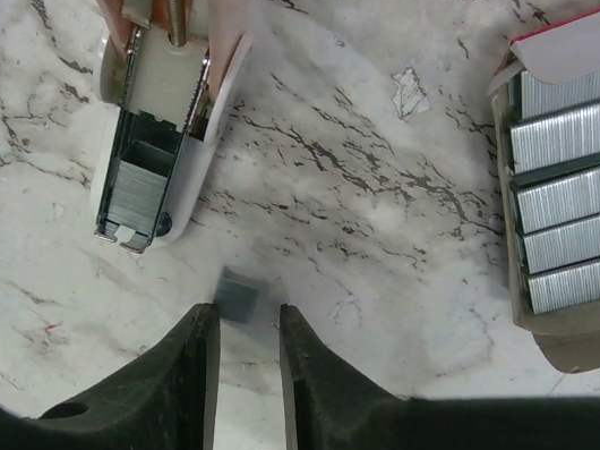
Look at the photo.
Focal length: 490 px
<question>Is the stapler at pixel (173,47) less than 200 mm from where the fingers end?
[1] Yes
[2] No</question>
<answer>1</answer>
